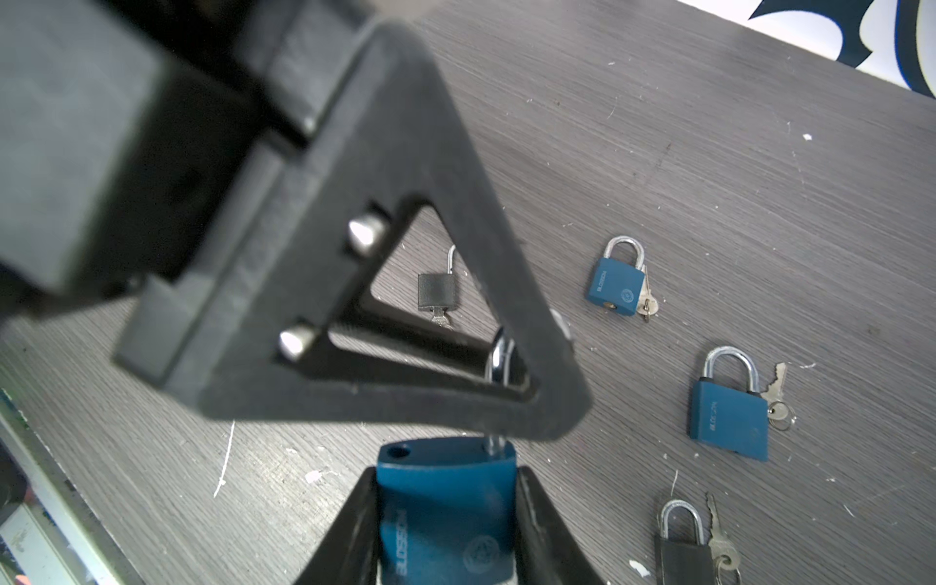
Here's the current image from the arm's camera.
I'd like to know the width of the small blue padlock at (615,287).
Somewhere near 1.5 inches.

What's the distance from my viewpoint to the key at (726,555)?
8.3 inches, roughly.

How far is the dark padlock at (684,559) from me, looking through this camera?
That's 8.1 inches.

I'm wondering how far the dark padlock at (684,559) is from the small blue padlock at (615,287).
About 6.7 inches.

